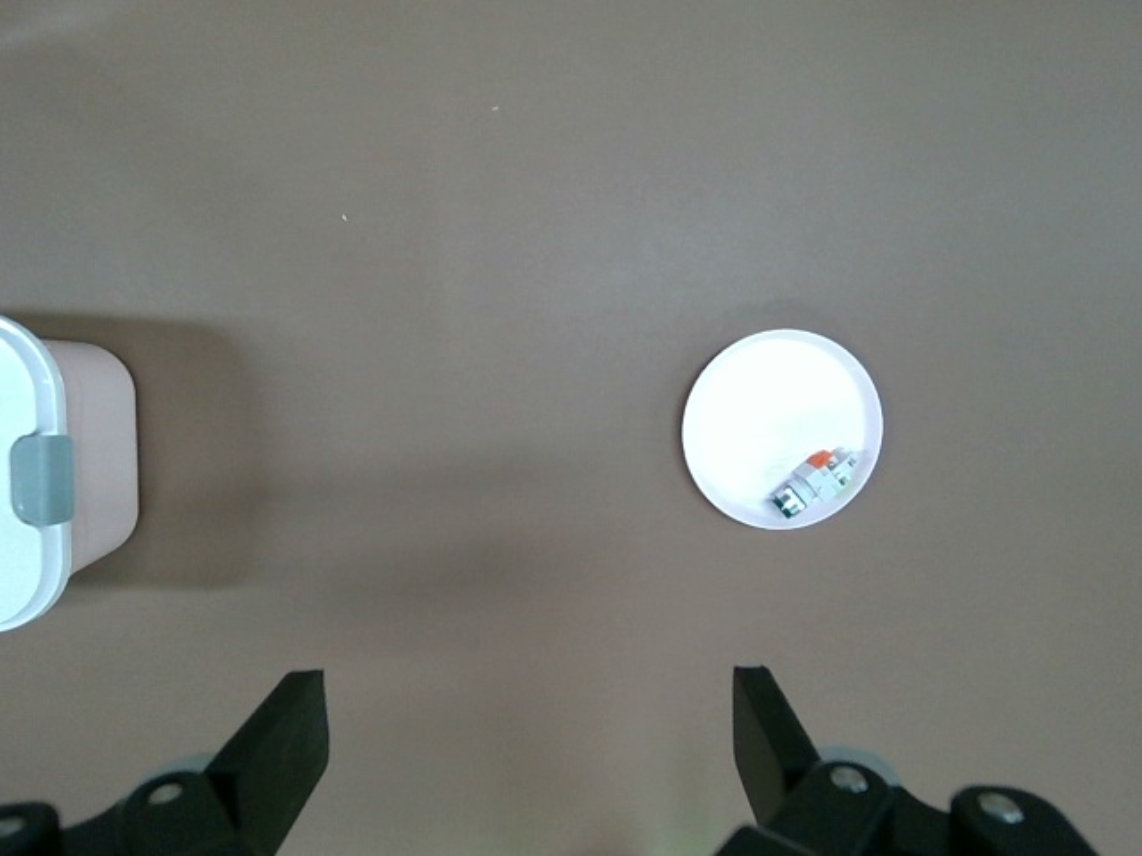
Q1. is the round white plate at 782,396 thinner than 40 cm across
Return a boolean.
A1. true

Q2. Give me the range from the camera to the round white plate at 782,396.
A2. around 64 cm

